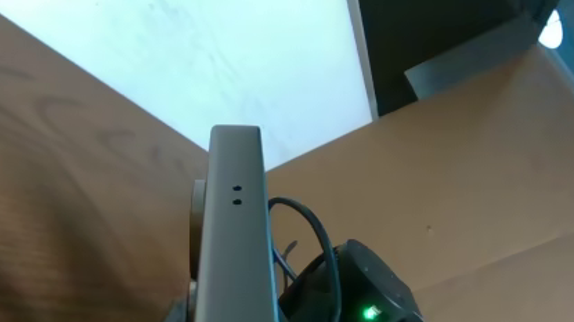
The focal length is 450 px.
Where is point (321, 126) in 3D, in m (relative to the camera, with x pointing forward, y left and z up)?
(1.061, -0.077, 0.080)

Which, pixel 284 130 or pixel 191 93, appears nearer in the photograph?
pixel 191 93

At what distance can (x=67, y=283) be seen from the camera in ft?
1.224

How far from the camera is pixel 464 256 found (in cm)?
98.1

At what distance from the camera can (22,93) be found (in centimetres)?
42.6

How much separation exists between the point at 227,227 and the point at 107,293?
387mm

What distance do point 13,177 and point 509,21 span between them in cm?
107.2

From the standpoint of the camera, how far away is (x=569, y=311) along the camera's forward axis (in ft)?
2.966

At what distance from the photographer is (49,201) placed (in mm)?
397

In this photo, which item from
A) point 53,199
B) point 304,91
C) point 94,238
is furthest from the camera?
point 304,91

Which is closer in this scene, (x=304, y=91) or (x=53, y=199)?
(x=53, y=199)

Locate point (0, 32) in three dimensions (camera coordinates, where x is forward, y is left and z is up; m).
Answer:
(0.433, 0.294, 0.133)

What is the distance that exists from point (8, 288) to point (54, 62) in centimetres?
29.8

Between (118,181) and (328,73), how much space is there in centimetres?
46.0

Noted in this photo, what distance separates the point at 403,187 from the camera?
1.058m

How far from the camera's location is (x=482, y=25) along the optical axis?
1.039 m

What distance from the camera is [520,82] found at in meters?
1.054

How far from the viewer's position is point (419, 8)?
857 millimetres

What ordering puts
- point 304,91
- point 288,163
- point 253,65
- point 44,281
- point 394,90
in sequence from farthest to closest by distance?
1. point 288,163
2. point 394,90
3. point 304,91
4. point 253,65
5. point 44,281

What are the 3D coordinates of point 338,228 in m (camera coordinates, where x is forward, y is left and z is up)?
(1.077, -0.117, -0.160)

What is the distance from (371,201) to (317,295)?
82.2 centimetres

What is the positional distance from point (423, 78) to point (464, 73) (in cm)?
8.7

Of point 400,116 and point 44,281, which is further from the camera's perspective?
point 400,116
